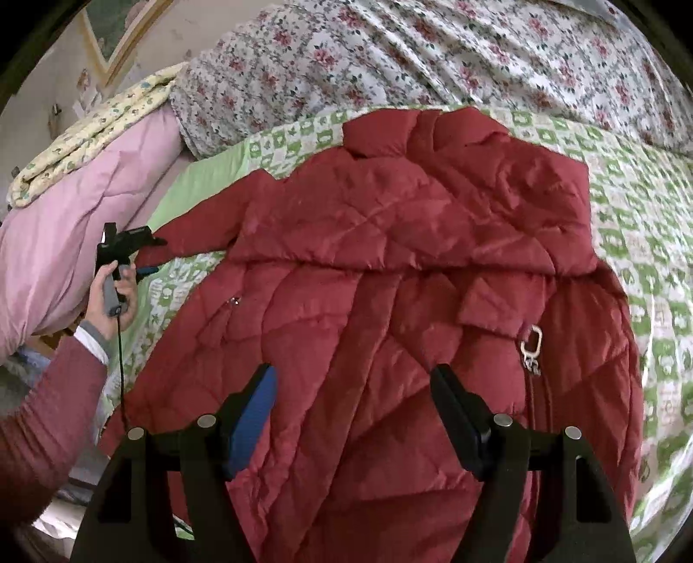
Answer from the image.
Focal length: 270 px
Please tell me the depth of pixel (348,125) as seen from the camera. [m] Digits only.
0.388
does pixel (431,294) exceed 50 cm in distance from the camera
no
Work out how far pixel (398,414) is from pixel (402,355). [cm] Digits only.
4.6
